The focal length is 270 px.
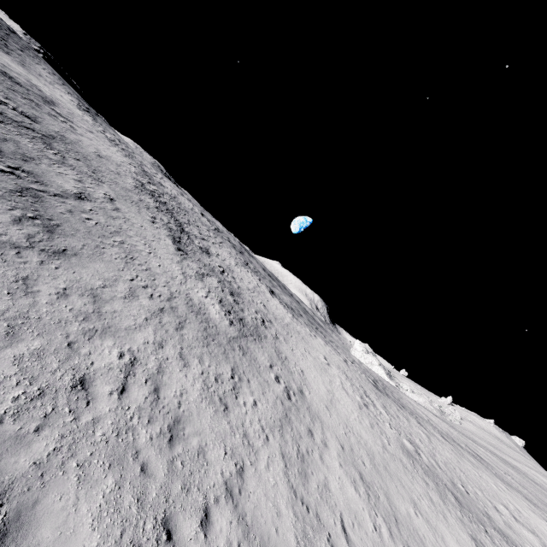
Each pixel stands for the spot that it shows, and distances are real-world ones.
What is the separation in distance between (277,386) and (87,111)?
7843 centimetres

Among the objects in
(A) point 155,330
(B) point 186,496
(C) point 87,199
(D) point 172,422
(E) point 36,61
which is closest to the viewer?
(B) point 186,496

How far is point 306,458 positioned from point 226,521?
527 cm

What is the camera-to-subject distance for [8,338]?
6.99 metres

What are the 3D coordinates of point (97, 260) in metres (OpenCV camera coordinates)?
(-8.13, -0.61, 12.66)

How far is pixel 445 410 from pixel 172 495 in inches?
3152

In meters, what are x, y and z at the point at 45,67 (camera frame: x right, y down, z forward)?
(-53.27, -48.08, 63.97)

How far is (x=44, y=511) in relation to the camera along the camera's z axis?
504cm

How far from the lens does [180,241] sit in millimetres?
25609

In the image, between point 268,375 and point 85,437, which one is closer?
point 85,437

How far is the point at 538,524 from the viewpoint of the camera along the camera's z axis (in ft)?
70.4

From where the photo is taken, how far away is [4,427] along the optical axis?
559 centimetres

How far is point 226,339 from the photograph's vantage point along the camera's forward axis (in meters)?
15.4

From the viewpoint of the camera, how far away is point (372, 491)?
12750mm

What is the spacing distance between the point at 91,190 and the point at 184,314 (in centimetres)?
1217

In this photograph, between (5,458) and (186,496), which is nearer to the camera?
(5,458)

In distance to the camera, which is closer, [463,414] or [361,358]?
[361,358]

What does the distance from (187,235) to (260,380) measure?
67.3 feet

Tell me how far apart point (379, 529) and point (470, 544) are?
300 inches

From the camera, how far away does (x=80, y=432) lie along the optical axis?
21.3ft

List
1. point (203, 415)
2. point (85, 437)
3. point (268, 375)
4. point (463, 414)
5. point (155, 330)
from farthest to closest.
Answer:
1. point (463, 414)
2. point (268, 375)
3. point (155, 330)
4. point (203, 415)
5. point (85, 437)

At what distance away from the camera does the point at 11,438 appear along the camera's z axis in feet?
18.2

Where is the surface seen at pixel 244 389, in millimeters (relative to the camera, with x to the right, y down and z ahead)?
(-1359, 5336, 12602)
